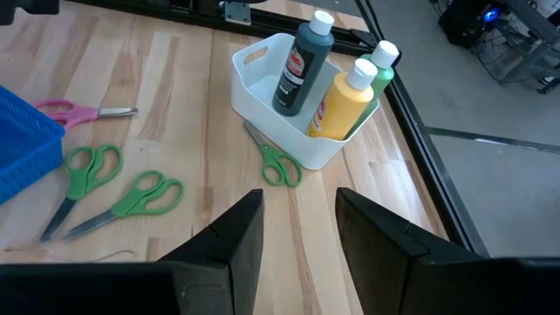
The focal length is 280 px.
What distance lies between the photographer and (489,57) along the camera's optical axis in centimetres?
302.3

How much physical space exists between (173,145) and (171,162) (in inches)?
1.05

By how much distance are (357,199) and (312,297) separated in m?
0.258

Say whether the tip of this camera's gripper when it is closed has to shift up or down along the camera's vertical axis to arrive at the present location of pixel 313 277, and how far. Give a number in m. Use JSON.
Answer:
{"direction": "down", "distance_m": 0.119}

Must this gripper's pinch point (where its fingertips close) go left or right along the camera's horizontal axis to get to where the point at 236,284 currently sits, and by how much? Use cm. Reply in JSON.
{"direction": "left", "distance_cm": 2.0}

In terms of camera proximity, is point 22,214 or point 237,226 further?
point 22,214

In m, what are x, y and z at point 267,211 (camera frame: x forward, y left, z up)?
(0.359, 0.012, -0.066)

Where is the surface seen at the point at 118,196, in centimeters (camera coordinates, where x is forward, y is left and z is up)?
(31.8, 17.7, -4.3)

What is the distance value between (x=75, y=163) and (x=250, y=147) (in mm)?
212

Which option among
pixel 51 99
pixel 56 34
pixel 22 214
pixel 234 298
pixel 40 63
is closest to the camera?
pixel 234 298

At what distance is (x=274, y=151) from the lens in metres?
0.410

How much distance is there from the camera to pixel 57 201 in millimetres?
297

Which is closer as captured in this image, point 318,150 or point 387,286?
point 387,286

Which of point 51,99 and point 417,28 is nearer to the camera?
point 51,99

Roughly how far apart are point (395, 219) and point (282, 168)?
31.7 cm

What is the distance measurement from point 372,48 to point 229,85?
35.8 cm

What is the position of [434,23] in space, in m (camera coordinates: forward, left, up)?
(3.285, -1.823, 1.563)

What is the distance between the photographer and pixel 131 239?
0.973 ft

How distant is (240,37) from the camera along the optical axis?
556 mm

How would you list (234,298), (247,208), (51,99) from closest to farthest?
(234,298), (247,208), (51,99)

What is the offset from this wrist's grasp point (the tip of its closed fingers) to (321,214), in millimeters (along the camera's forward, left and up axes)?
(269, -48, -56)

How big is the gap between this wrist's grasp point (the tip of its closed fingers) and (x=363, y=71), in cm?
23.2

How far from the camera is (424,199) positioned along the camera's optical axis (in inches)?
17.54

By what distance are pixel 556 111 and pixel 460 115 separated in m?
1.407

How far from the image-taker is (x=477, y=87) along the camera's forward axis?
8.717ft

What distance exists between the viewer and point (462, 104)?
2.397 metres

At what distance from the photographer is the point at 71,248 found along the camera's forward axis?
0.276m
